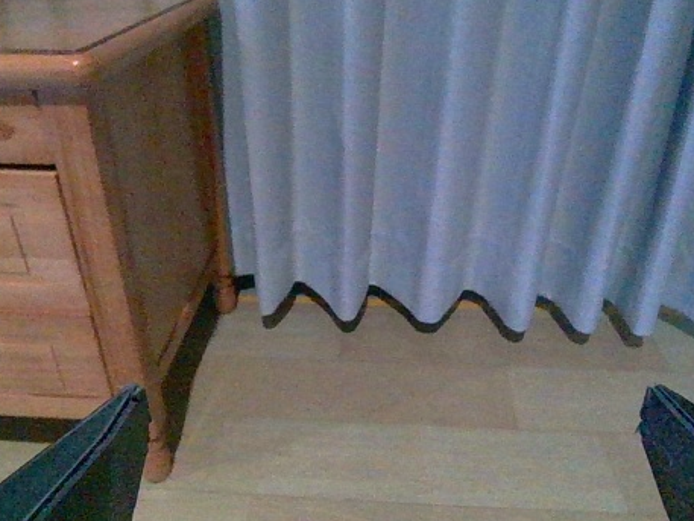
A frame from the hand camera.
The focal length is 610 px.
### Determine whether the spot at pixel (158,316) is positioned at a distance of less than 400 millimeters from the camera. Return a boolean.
False

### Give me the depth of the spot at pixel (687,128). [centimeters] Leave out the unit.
76.2

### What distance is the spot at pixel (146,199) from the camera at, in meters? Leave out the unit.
0.626

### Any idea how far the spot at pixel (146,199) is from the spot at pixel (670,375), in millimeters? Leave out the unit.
784

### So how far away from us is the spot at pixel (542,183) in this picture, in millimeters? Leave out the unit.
822

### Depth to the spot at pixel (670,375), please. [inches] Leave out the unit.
35.6

